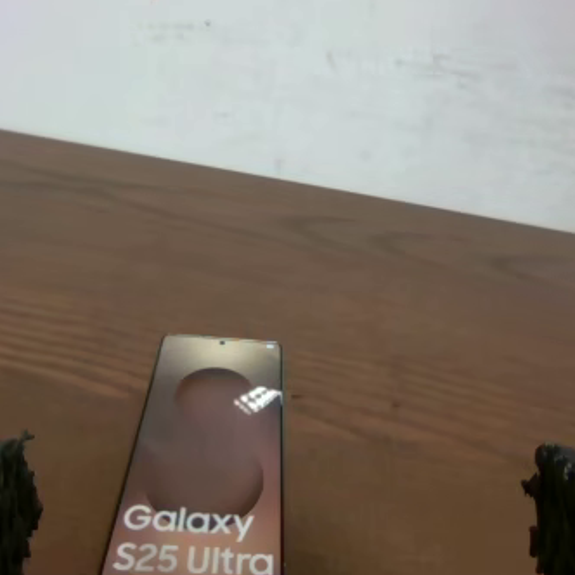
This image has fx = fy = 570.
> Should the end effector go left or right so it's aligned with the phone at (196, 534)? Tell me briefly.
left
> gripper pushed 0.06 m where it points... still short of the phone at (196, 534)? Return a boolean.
true
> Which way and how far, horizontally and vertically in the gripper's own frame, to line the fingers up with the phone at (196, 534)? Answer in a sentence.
Shift 0.045 m left and 0.140 m down.
